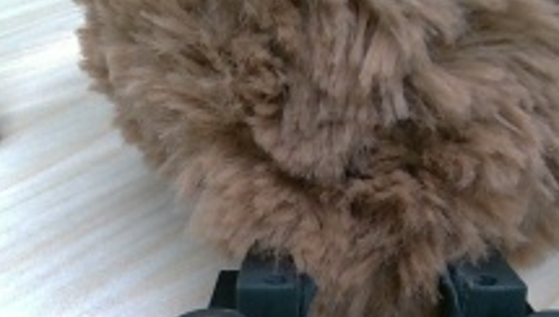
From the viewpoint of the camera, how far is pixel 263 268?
8.1cm

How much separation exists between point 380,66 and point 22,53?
18.8 cm

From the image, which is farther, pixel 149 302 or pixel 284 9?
pixel 149 302

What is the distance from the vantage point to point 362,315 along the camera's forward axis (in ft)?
0.278

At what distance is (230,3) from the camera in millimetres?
80

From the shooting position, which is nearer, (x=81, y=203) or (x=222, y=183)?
(x=222, y=183)

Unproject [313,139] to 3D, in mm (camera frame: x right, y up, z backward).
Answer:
(5, 3, -80)

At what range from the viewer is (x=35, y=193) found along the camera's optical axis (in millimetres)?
169

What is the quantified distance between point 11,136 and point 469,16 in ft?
0.521

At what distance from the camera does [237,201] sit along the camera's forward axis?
0.083 metres

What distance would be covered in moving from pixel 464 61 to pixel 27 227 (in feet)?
0.427

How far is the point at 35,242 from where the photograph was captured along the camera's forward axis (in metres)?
0.155

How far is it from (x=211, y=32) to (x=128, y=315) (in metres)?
0.085

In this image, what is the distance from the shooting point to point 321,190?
0.082 m

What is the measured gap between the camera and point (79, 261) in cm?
15.0

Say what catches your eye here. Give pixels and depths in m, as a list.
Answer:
- brown fur [370,294]: 0.084 m

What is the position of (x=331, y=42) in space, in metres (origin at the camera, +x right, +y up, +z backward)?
(0.007, 0.015, -0.076)

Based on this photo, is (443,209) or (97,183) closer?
(443,209)
